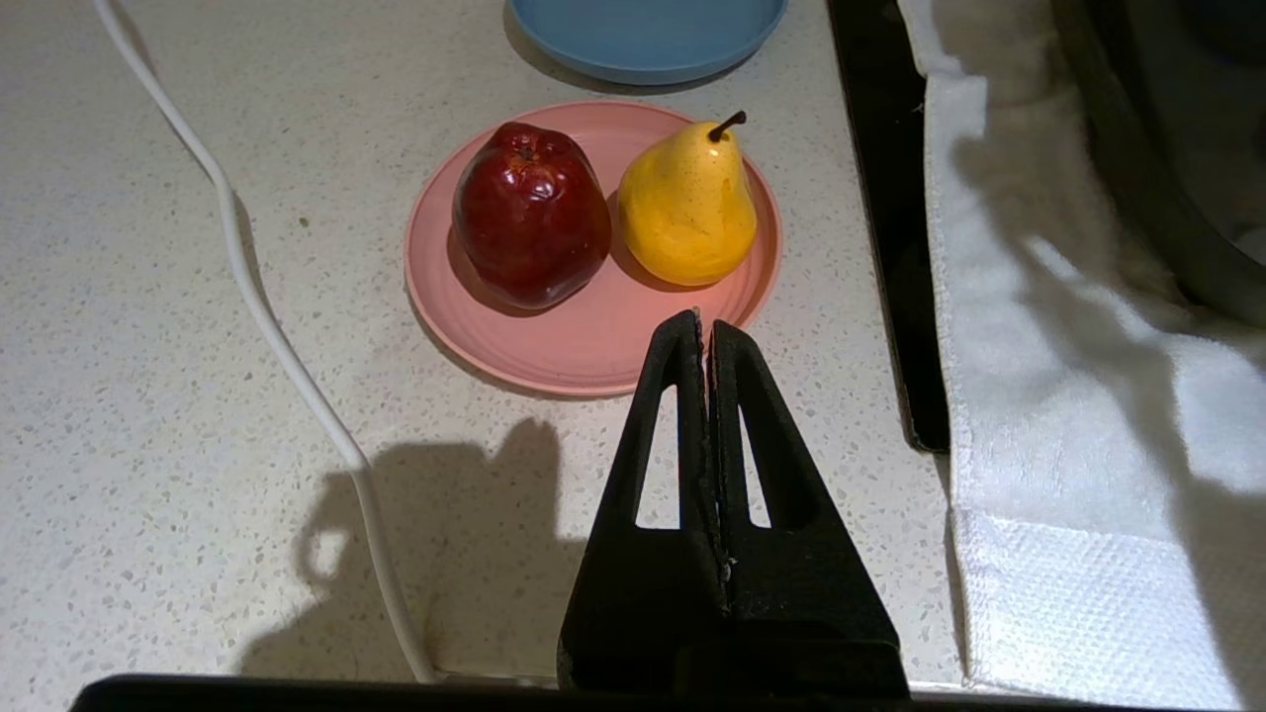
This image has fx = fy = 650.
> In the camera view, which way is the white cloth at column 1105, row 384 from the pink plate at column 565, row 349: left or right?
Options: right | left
right
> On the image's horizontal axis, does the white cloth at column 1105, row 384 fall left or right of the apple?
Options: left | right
right
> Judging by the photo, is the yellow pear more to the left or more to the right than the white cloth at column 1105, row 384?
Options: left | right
left
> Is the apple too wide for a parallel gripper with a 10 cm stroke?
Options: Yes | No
No
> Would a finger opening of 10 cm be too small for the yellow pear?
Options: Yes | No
No
